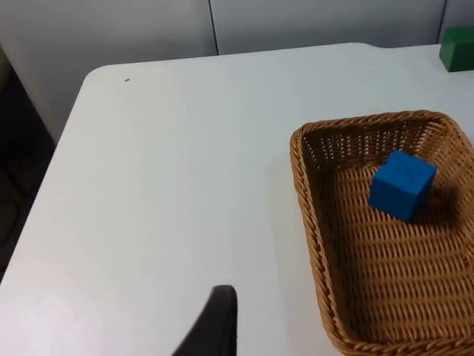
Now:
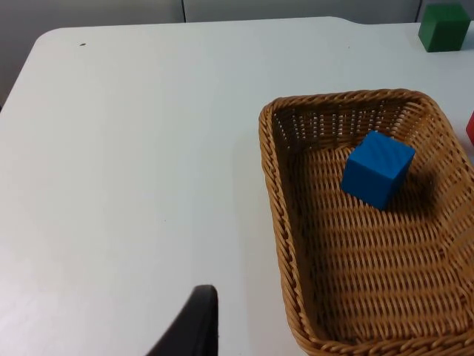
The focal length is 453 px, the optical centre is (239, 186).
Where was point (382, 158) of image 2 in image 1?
[406, 175]
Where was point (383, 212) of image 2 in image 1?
[409, 225]
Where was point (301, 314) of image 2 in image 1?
[334, 318]
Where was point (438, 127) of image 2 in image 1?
[458, 145]
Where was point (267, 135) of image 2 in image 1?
[298, 157]
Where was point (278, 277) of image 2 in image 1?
[312, 286]
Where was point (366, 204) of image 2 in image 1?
[393, 218]
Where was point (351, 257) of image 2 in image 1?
[380, 267]
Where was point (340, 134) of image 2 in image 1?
[366, 153]
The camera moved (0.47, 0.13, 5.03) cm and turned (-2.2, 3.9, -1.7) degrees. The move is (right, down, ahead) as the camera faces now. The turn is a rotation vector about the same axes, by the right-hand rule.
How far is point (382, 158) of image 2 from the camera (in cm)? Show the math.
Same point in image 1: (406, 175)
Lens distortion: small
With the camera's turn undone = (406, 175) rotated by (2.2, -3.9, 1.7) degrees = (372, 162)
Shift in x = 372 − 382 = -10 px
Pixels from centre = 372 − 239 = 133 px
Depth = (focal length × move right − pixels from centre × move ahead) / shift = (453 × 0.47 − 133 × 5.03) / (-10) = (212.91 − 668.99) / (-10) = -456.08 / (-10) = 45.6 cm
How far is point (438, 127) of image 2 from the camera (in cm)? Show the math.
Same point in image 1: (458, 145)
Lens distortion: small
With the camera's turn undone = (458, 145) rotated by (2.2, -3.9, 1.7) degrees = (423, 135)
Shift in x = 423 − 438 = -15 px
Pixels from centre = 423 − 239 = 184 px
Depth = (focal length × move right − pixels from centre × move ahead) / shift = (453 × 0.47 − 184 × 5.03) / (-15) = (212.91 − 925.52) / (-15) = -712.61 / (-15) = 47.5 cm
